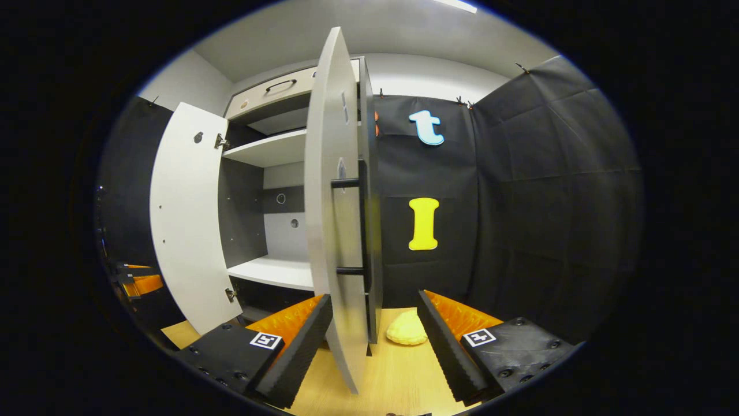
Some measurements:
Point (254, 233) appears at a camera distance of 26in.
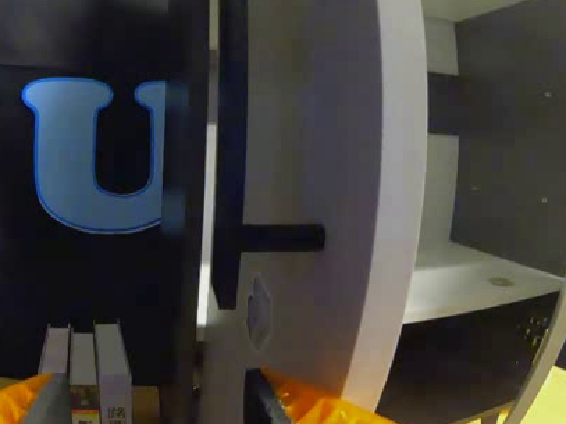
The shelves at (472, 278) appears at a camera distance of 23in.
